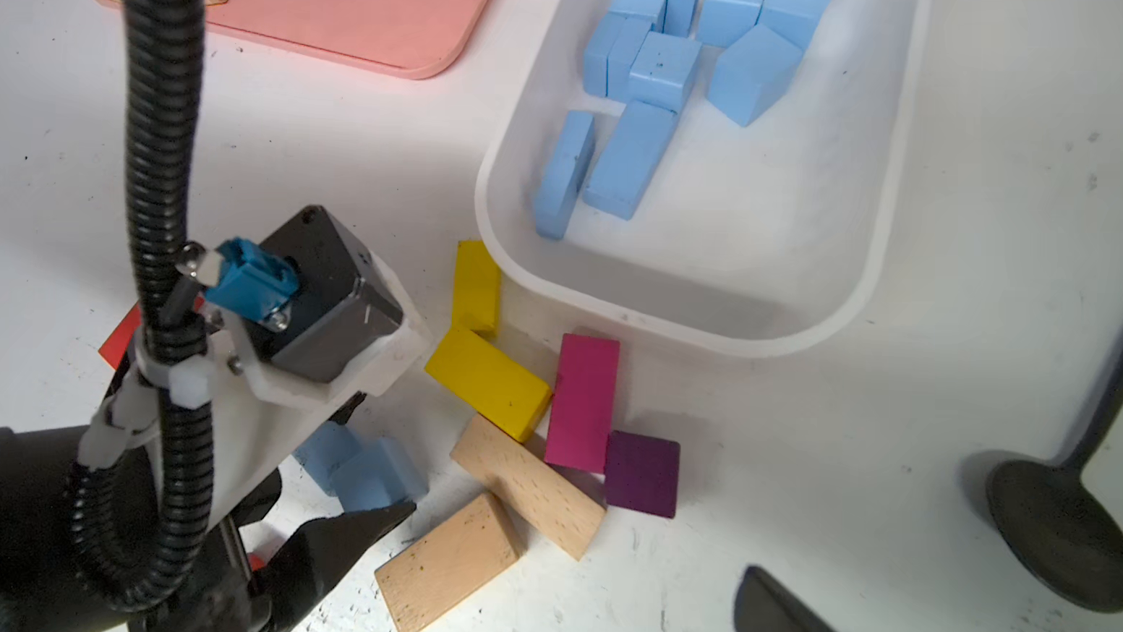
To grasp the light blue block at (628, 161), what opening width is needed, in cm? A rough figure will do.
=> 3 centimeters
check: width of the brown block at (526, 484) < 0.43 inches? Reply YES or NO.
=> NO
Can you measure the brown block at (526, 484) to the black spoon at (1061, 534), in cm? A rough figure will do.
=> 20 centimeters
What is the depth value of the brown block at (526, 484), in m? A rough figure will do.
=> 0.23 meters
